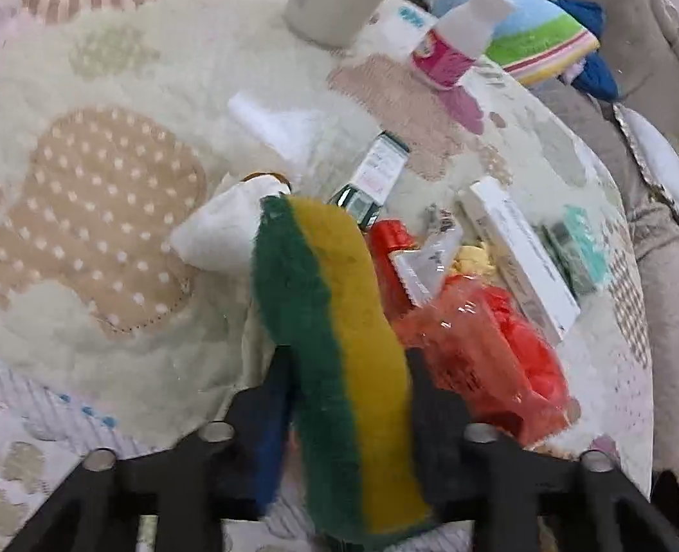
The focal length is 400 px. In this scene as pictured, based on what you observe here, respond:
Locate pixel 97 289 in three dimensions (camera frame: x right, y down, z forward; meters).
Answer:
(-0.097, 0.006, 0.137)

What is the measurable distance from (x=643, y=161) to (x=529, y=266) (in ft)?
4.436

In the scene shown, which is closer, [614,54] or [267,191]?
[267,191]

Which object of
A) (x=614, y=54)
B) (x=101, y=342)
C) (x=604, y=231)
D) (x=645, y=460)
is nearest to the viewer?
(x=101, y=342)

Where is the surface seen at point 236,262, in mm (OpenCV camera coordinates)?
(-39, -5, 146)

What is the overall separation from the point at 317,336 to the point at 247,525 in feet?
0.297

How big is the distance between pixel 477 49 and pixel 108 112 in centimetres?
27.7

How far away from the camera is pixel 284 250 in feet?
0.363

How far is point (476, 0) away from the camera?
241 mm

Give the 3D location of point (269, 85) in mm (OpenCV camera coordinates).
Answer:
(-44, -117, 222)

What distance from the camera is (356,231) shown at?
0.372 feet

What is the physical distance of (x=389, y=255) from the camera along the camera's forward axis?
0.187 meters

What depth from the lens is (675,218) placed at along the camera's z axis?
3.417 ft

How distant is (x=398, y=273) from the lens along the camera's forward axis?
0.181m

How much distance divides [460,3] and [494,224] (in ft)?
2.401

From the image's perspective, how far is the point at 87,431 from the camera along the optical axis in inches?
4.57

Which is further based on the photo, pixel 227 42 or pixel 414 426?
pixel 227 42

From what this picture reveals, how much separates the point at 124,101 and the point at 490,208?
0.227 metres

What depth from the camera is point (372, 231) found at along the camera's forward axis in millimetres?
205

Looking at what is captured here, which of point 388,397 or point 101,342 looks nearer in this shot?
point 388,397

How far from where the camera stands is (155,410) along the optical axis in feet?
0.433

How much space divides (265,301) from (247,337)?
0.047 meters

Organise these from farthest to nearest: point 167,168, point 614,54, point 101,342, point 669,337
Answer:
point 614,54 → point 669,337 → point 167,168 → point 101,342
